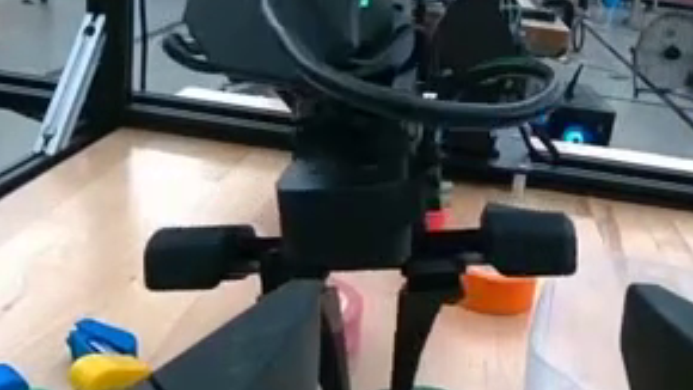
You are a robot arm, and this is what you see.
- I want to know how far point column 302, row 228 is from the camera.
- It's 0.293 metres away.
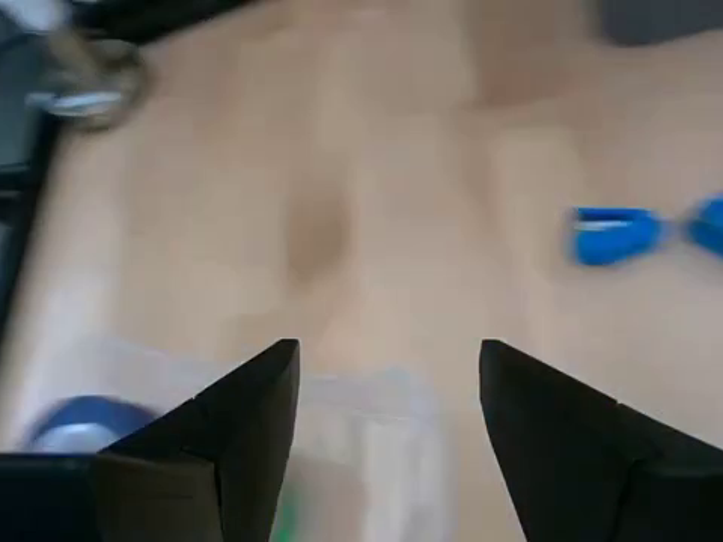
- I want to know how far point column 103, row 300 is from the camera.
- It's 0.355 metres away.
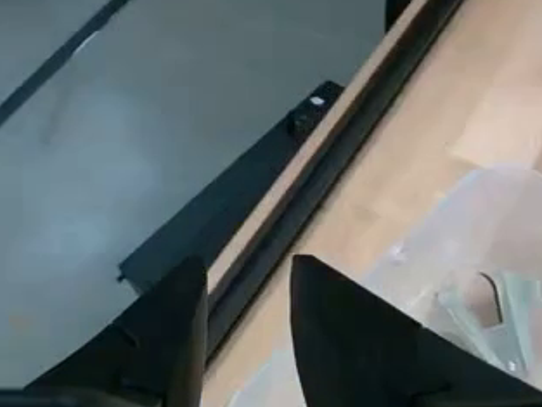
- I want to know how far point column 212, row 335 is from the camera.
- It's 0.325 metres away.
